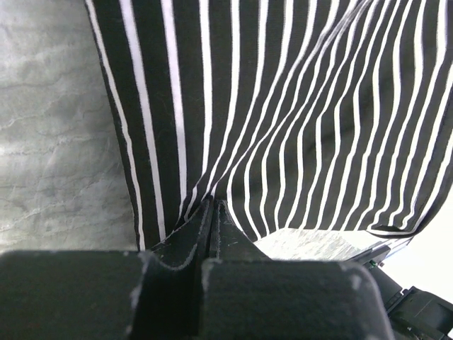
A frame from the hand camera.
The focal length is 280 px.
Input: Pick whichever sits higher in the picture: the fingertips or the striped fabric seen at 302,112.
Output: the striped fabric seen at 302,112
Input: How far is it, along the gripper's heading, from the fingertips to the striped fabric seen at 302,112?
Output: 0.03 m
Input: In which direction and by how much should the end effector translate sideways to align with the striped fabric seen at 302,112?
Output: 0.05 m to the right
